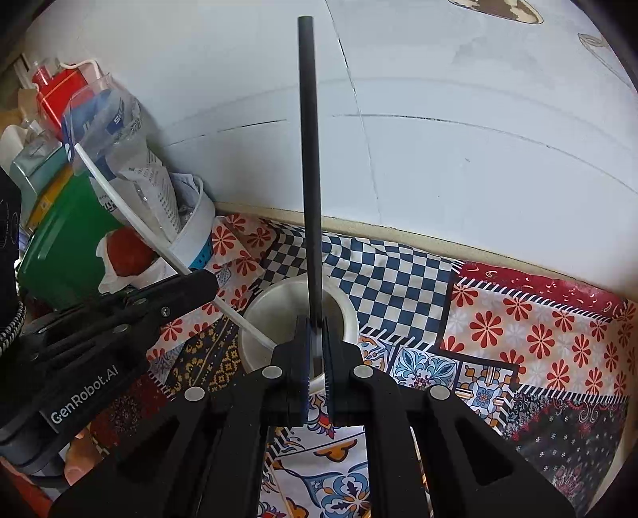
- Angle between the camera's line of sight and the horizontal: 53 degrees
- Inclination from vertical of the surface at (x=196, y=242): 8 degrees
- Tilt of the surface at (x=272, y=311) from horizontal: 62 degrees
